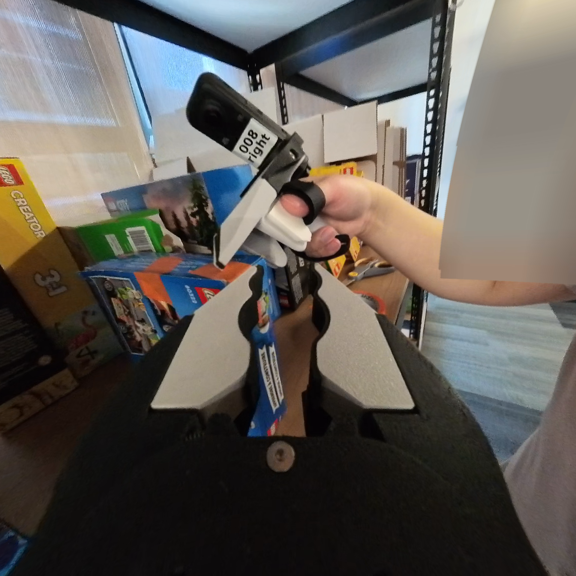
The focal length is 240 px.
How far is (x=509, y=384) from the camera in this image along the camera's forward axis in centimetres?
150.4

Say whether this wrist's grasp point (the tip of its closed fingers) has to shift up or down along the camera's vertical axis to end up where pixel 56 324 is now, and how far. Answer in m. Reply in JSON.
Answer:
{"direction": "down", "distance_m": 0.058}

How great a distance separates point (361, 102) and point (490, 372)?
6.977 feet

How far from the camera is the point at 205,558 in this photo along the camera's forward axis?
3.8 centimetres

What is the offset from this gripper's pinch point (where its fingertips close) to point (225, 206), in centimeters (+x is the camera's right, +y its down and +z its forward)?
(-7.1, -7.9, 12.2)

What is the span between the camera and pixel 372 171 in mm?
545

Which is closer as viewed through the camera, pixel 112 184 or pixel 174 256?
pixel 174 256

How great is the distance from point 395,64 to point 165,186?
1.449 meters

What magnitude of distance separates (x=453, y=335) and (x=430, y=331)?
160 millimetres

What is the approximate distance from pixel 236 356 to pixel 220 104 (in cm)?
22.6

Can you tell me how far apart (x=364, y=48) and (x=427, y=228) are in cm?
108.7

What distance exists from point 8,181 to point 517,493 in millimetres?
620

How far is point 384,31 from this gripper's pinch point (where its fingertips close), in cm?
104.6

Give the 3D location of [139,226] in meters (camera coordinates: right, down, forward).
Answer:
(-0.138, -0.057, 0.224)

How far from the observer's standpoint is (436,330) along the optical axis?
2050 millimetres

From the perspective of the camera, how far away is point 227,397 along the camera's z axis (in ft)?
0.221

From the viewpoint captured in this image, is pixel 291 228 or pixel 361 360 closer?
pixel 361 360

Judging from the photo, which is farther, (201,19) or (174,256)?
(201,19)

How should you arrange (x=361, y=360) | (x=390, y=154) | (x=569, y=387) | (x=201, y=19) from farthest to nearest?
(x=201, y=19) > (x=390, y=154) > (x=569, y=387) > (x=361, y=360)

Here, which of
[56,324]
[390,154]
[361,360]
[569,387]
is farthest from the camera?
[390,154]

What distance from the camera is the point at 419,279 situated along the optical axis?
314 millimetres

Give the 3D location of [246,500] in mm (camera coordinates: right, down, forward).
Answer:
(-8, 39, 44)

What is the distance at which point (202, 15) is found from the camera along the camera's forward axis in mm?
620

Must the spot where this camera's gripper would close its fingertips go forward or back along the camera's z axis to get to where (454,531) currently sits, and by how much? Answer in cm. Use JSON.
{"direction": "back", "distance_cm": 11.2}

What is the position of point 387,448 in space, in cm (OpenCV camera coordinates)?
(2.1, 3.4, 5.1)

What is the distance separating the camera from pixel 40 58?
1.489 feet

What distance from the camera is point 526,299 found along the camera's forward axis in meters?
0.324
